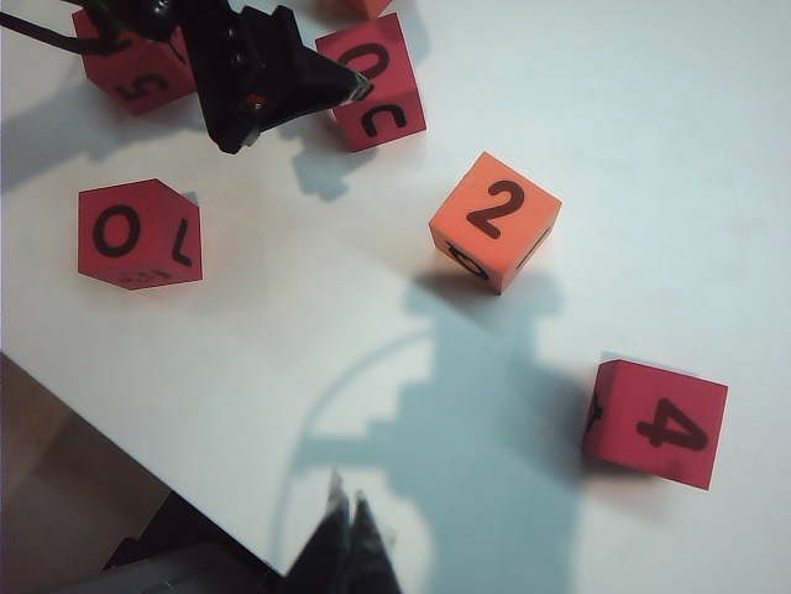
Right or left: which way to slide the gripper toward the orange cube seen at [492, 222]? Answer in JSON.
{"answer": "right"}
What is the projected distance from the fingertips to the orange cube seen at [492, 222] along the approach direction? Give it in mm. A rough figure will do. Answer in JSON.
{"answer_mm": 213}
